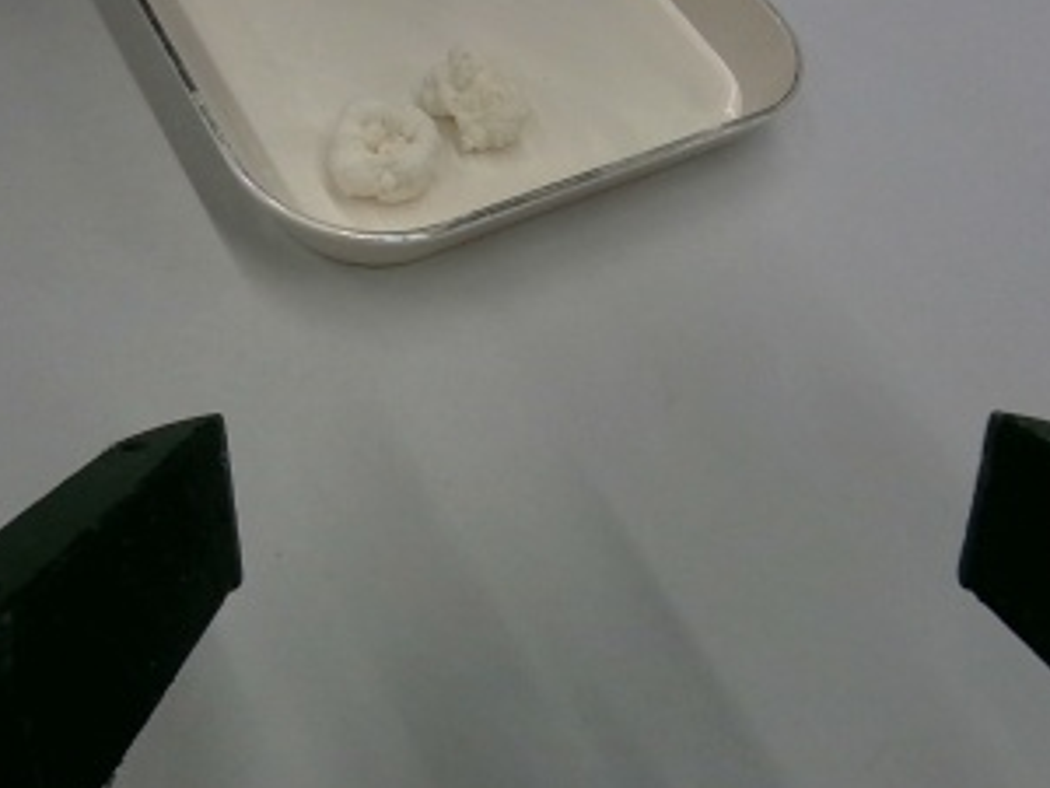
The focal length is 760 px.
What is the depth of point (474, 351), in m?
0.158
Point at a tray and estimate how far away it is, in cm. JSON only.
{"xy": [649, 61], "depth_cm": 20.8}
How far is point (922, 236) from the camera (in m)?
0.207
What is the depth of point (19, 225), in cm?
14.6
